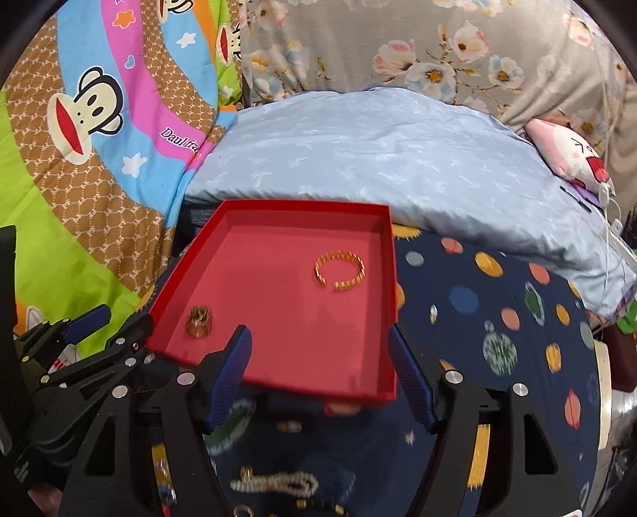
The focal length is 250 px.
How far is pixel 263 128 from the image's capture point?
1.950 ft

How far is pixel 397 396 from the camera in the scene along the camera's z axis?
7.53 inches

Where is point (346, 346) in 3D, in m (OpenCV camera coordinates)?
(0.026, 0.077, 0.231)

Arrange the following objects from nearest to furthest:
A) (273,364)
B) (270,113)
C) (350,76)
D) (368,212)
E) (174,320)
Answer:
(273,364), (174,320), (368,212), (270,113), (350,76)

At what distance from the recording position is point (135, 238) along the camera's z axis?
33.5 centimetres

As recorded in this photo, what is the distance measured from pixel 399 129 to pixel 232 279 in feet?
1.911

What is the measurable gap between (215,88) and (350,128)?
0.428 meters

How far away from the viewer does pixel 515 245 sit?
307 mm

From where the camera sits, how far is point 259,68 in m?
0.791

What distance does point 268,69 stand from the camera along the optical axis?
81.1 centimetres

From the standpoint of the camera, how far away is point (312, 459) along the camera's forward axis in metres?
0.159

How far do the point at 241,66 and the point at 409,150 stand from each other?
29.35 inches

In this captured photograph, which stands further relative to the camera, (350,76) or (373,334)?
(350,76)

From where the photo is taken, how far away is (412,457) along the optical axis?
0.495 ft

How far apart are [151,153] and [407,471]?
637 mm

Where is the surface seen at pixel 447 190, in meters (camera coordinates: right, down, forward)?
(0.212, -0.129, 0.358)

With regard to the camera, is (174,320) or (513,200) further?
(513,200)

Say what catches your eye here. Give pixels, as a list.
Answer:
- gold ornate ring [199,315]
- gold open bangle [340,271]
